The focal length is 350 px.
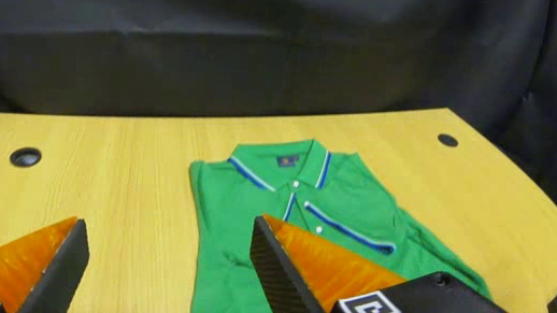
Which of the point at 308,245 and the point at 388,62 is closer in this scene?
the point at 308,245

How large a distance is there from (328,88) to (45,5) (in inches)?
22.54

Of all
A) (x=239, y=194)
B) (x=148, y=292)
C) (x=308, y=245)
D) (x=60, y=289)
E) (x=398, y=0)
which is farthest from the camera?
(x=398, y=0)

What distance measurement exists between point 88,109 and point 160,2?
0.267 meters

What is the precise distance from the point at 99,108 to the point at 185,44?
0.703ft

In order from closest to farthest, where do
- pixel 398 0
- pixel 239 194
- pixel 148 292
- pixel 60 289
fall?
pixel 60 289 < pixel 148 292 < pixel 239 194 < pixel 398 0

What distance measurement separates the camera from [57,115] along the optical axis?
54.7 cm

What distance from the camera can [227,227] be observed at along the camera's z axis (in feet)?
1.435

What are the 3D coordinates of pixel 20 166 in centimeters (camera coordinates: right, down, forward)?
(-38.5, 3.7, 42.2)

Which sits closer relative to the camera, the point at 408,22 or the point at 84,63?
the point at 84,63

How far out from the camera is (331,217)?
0.489 meters

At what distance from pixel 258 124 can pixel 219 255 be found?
34.7 centimetres

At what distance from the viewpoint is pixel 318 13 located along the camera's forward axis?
58.0 centimetres

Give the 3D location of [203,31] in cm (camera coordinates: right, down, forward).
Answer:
(-12.2, -24.1, 54.0)

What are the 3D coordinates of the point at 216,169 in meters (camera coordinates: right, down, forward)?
(-0.095, 0.023, 0.532)

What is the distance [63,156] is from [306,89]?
18.83 inches

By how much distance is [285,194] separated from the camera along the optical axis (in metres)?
0.516

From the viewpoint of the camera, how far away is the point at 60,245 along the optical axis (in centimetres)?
11.0

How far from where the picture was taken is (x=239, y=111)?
2.196 feet

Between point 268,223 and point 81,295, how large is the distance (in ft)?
0.931

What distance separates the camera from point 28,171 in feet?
1.374

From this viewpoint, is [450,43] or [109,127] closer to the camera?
[109,127]

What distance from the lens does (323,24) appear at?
23.57 inches
